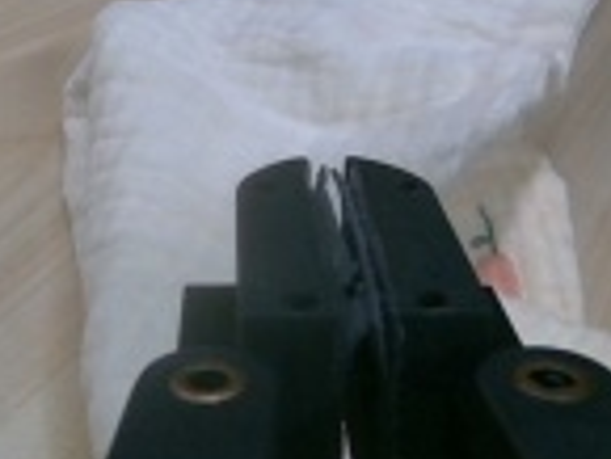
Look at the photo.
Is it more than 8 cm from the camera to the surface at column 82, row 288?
Yes.
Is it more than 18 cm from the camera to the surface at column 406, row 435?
No.
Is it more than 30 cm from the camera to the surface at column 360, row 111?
No.
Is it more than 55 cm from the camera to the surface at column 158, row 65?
No.
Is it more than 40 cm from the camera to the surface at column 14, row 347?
No.
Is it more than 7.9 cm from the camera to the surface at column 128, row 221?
Yes.
